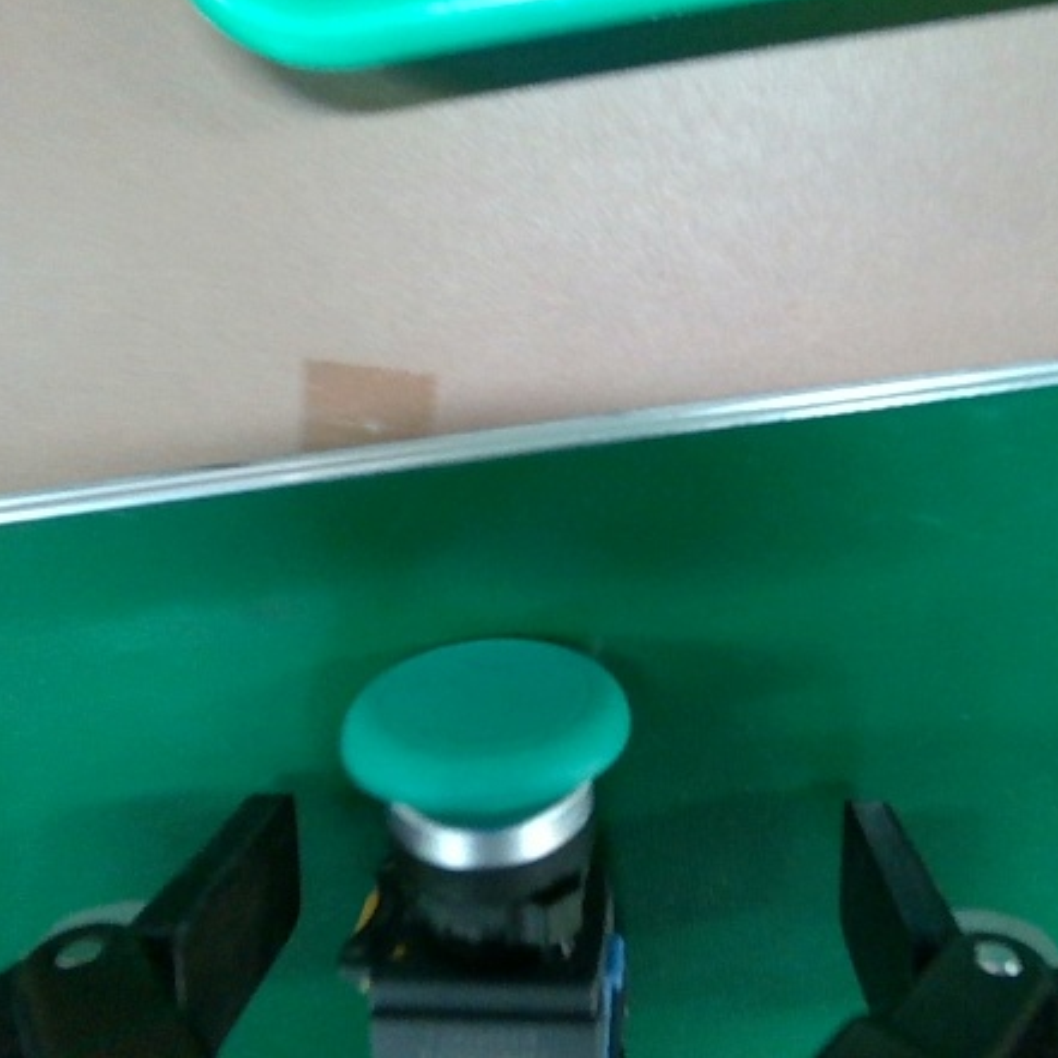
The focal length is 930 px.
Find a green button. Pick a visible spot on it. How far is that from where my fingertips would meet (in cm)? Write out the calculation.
Where the fingertips would meet: pixel (578, 824), depth ~ 16.4 cm
Green button: pixel (476, 732), depth ~ 12.9 cm
Ahead = object depth - fingertip depth = 12.9 - 16.4 = -3.5 cm
Right of the fingertips ~ -1.2 cm
Down from the fingertips ~ -2.5 cm
Total distance = sqrt(ahead**2 + right**2 + down**2) = sqrt((-3.5)**2 + (-1.2)**2 + (-2.5)**2) = 4.5 cm
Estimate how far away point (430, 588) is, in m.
0.141
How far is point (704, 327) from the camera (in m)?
0.202
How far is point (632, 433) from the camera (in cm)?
13.8
